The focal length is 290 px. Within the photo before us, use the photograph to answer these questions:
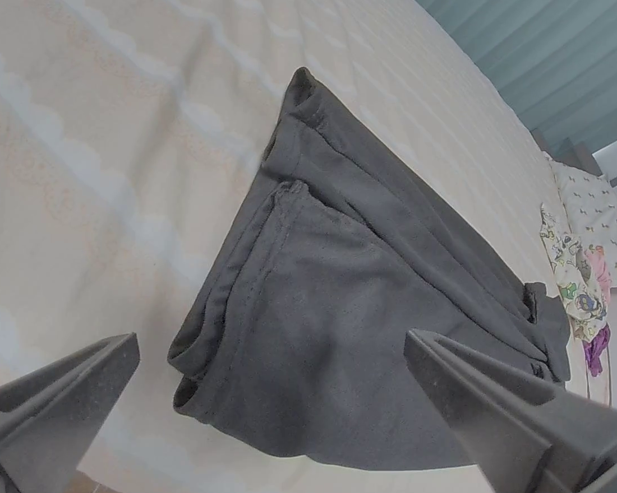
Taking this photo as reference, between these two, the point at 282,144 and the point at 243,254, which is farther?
the point at 282,144

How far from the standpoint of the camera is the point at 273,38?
0.223 m

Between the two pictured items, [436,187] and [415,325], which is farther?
[436,187]

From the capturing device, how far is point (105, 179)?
113 mm

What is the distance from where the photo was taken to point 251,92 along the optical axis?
0.187 m

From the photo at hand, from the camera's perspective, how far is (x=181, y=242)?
0.129 m

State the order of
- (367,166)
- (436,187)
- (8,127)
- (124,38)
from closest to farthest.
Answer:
(8,127) < (124,38) < (367,166) < (436,187)

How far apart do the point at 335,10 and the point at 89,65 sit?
369mm

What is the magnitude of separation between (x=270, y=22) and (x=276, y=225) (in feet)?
0.721

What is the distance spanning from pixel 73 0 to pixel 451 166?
433mm

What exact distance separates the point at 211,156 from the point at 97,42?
0.357 feet

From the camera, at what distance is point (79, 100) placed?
0.364 feet

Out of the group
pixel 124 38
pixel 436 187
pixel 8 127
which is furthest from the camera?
pixel 436 187

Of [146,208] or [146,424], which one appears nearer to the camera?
[146,424]

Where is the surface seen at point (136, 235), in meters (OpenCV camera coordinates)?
(-0.076, -0.003, 0.116)

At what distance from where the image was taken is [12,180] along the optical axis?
8.5 centimetres

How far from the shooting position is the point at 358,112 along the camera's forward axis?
0.261 m

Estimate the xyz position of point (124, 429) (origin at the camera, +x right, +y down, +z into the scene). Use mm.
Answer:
(-68, 75, 92)

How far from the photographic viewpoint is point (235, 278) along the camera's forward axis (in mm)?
136

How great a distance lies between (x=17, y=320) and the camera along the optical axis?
0.254 feet

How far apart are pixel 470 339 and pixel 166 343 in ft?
0.780

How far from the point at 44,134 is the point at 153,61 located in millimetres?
87

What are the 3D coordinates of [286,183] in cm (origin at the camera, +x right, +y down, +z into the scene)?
(-1.3, -3.7, 17.1)
